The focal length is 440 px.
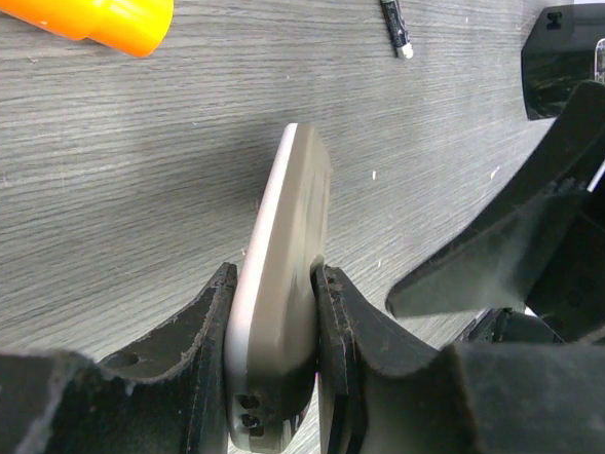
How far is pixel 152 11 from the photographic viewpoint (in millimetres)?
127

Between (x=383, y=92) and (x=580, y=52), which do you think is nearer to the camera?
(x=383, y=92)

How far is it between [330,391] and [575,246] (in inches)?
5.77

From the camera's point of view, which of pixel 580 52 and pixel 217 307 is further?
pixel 580 52

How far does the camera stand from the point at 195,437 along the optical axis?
66 mm

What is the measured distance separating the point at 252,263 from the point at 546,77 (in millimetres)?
478

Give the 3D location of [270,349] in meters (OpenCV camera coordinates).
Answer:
(-0.007, 0.027, 0.098)

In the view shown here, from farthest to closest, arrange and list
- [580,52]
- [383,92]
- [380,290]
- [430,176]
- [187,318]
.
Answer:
[580,52]
[430,176]
[380,290]
[383,92]
[187,318]

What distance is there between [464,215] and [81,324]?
34.7 centimetres

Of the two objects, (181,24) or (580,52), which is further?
(580,52)

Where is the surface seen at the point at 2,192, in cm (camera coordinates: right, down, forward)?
(-8.8, -1.0, 12.7)

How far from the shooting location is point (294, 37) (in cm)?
20.8

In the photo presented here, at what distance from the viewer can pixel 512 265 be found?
0.613 feet

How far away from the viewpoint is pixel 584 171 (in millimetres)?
172

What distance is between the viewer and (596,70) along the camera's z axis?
1.466 feet

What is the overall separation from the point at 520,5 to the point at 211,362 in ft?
1.630

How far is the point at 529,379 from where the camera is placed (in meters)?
0.034

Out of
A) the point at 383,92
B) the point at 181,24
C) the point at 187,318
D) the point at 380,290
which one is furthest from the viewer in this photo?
the point at 380,290

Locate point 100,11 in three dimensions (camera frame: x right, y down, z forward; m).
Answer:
(-0.055, -0.058, 0.117)

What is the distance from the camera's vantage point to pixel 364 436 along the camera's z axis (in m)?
0.064

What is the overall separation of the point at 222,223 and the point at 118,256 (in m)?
0.049

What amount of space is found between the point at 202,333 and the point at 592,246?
0.165 meters

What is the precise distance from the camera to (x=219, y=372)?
9.1 cm
